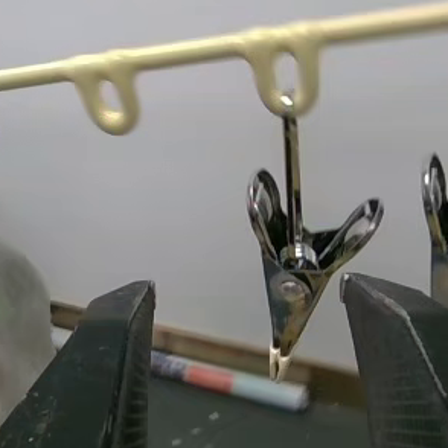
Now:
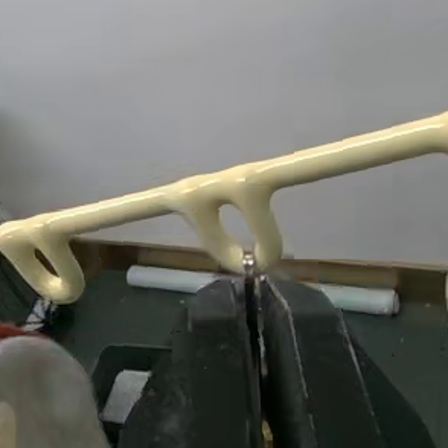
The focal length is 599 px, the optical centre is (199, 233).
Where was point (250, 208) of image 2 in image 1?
moved
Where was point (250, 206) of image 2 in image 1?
moved
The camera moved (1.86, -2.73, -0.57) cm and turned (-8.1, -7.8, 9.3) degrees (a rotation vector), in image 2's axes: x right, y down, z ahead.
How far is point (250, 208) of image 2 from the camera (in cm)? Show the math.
Match in image 1: it moved, so can't triangulate
Depth by eye ~ 10.5 cm
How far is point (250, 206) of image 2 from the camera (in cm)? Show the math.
Match in image 1: it moved, so can't triangulate
Depth by eye ~ 10.5 cm
